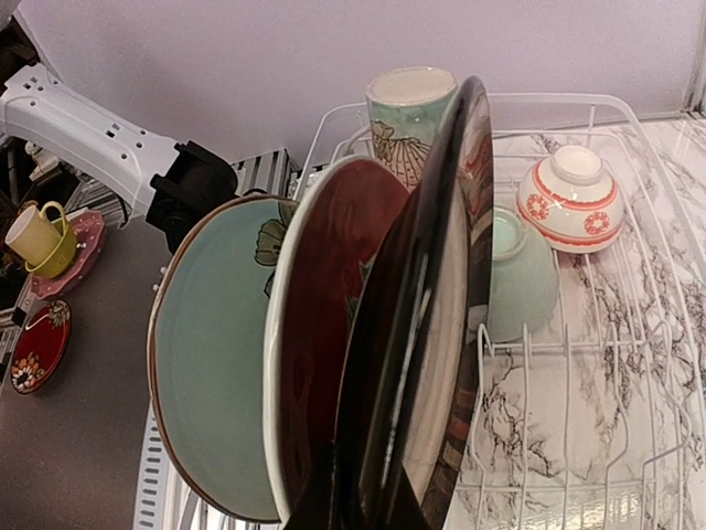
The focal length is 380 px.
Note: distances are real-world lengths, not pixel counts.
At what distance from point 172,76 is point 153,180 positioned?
26.8 centimetres

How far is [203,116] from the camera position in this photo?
1.692 ft

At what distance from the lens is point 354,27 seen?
1.366 feet

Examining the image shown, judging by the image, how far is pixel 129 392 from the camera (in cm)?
36.2

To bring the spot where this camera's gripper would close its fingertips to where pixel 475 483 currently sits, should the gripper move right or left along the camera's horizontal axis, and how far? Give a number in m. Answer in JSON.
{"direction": "right", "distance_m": 0.096}

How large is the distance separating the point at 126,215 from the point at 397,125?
52.1 centimetres

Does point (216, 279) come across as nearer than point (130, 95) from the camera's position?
Yes

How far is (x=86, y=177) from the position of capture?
2.486 ft

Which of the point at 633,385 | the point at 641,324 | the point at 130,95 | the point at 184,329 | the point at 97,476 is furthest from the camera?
the point at 130,95

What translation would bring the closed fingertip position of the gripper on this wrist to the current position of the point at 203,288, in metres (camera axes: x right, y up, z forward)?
(-0.070, 0.039, 0.085)

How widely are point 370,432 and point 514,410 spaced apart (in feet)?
0.814

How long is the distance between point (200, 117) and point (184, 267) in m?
0.437

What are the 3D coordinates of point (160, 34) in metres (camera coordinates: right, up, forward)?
(-0.247, 0.306, 0.409)

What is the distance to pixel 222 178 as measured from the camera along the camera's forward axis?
13.34 inches

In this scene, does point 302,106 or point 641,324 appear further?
point 302,106

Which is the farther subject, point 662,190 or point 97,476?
point 662,190

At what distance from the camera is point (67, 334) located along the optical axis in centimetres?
42.7

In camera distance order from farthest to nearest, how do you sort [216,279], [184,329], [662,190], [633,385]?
[662,190], [633,385], [216,279], [184,329]

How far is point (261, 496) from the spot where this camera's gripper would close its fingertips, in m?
0.109

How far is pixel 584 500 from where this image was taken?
19.9 cm

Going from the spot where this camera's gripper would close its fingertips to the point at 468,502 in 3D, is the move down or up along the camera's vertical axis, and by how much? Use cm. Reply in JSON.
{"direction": "down", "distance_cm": 12.2}

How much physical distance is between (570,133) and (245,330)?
47.6cm

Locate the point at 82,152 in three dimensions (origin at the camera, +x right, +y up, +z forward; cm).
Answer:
(-23.5, 9.8, 27.6)

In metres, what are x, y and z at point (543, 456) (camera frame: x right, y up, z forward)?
(0.149, -0.145, 0.231)

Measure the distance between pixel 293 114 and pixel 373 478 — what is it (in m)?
0.527

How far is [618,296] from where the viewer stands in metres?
0.286

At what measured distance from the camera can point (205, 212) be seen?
316mm
